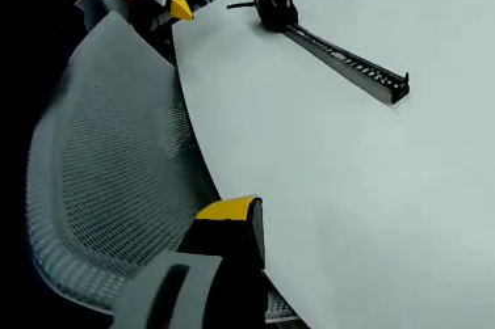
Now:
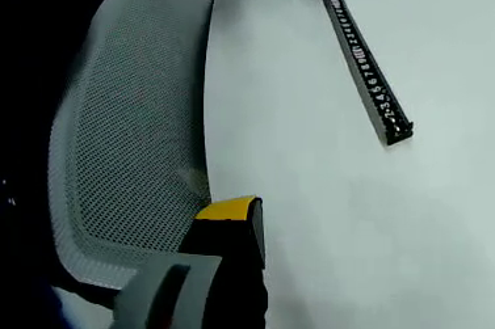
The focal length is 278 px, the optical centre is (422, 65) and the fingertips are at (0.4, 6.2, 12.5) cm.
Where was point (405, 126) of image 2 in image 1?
[401, 82]
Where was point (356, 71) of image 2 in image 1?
[341, 67]
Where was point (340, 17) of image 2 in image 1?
[310, 40]
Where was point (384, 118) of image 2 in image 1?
[382, 84]
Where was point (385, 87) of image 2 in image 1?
[371, 66]
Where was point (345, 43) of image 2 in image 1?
[323, 54]
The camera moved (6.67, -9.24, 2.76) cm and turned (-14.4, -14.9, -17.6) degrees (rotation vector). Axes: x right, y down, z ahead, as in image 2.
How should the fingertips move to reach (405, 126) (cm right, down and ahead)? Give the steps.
Match in image 1: (401, 82)
Lens distortion: small
Corrected for the turn = (401, 82) rotated by (14.4, 14.9, 17.6) degrees = (480, 16)
Shift in y = 16 - 126 = -110 px
Pixels from centre = 16 - 65 = -49 px
Depth = (focal length * move down - pixels from centre * move ahead) / shift = (278 * (-9.24) - (-49) * 2.76) / (-110) = (-2568.72 - (-135.24)) / (-110) = -2433.48 / (-110) = 22.1 cm
Right of the camera = (x - centre x) * depth / focal length = (405 - 422) * 22.1 / 278 = -1.4 cm
Down from the camera = (y - centre y) * depth / focal length = (126 - 65) * 22.1 / 278 = 4.8 cm
From the fingertips = (right, down, depth) - fingertips = (-1.4, 4.8, 22.1) - (0.4, 6.2, 12.5) = (-1.8, -1.4, 9.6) cm
Would closing now pinch that exact spot? no
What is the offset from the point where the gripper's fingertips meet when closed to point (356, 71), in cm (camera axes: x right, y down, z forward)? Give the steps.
Match in image 1: (341, 67)
Lens distortion: small
Corrected for the turn = (341, 67) rotated by (14.4, 14.9, 17.6) degrees = (427, -16)
Shift in y = -16 - 71 = -87 px
Pixels from centre = -16 - 65 = -81 px
Depth = (focal length * move down - pixels from centre * move ahead) / shift = (278 * (-9.24) - (-81) * 2.76) / (-87) = (-2568.72 - (-223.56)) / (-87) = -2345.16 / (-87) = 27.0 cm
Right of the camera ≈ -6.6 cm
Down from the camera ≈ 0.6 cm
From the fingertips = (right, down, depth) - fingertips = (-6.6, 0.6, 27.0) - (0.4, 6.2, 12.5) = (-7.0, -5.6, 14.5) cm
Would closing now pinch that exact spot? no
